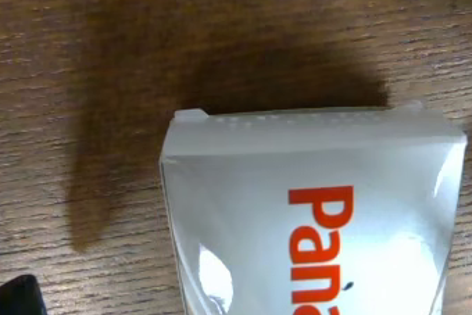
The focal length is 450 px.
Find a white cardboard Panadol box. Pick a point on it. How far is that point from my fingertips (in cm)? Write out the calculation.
Where the fingertips would meet: at (261, 297), depth ≈ 9.5 cm
White cardboard Panadol box: at (313, 193), depth ≈ 7.3 cm
Ahead = object depth − fingertip depth = 7.3 − 9.5 = -2.2 cm
Right of the fingertips ≈ 0.9 cm
Down from the fingertips ≈ -2.5 cm
Straight-line distance = √(ahead² + right² + down²) = √((-2.2)² + 0.9² + (-2.5)²) = 3.4 cm
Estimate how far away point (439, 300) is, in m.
0.082
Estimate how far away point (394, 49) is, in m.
0.094
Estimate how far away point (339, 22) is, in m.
0.092
